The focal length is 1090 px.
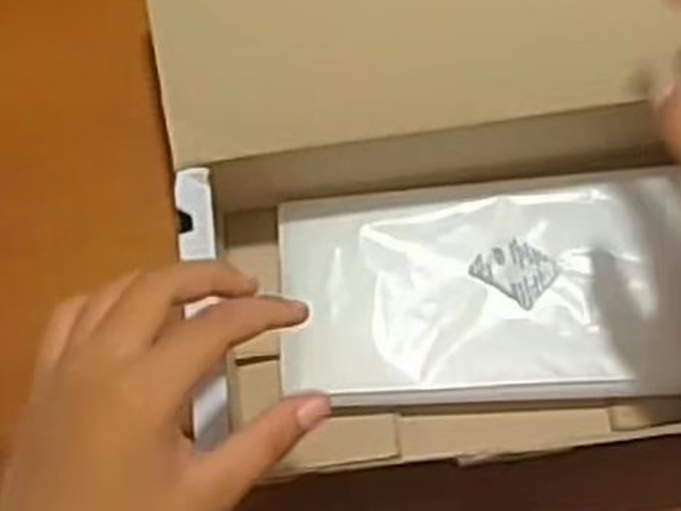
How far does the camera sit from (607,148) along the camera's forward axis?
1.688 ft

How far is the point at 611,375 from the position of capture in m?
0.537

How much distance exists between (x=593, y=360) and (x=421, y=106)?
0.155 metres

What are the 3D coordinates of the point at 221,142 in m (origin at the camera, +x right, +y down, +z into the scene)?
(-0.055, -0.053, 0.512)

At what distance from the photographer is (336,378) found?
0.557 metres

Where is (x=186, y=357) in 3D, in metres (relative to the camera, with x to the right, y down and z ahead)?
(-0.052, 0.035, 0.379)

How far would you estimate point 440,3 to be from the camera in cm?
50.7

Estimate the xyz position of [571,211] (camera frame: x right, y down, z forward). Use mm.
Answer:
(122, -23, 568)

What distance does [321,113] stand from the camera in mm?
516

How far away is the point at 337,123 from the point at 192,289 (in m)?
0.144

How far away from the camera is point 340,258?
56.9 cm

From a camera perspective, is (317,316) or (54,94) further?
(54,94)

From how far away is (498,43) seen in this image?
508 mm

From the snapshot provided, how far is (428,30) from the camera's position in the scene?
510 millimetres

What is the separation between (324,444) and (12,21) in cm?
31.0

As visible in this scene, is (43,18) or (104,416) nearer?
(104,416)

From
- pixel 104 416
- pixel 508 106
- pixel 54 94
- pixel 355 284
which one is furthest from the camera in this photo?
pixel 54 94

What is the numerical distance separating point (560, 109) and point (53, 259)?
29.0 centimetres

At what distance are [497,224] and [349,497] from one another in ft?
0.521

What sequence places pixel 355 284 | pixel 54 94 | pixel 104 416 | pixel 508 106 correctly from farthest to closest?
pixel 54 94 > pixel 355 284 > pixel 508 106 > pixel 104 416

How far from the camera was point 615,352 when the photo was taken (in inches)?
21.29

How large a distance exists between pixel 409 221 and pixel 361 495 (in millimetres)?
142
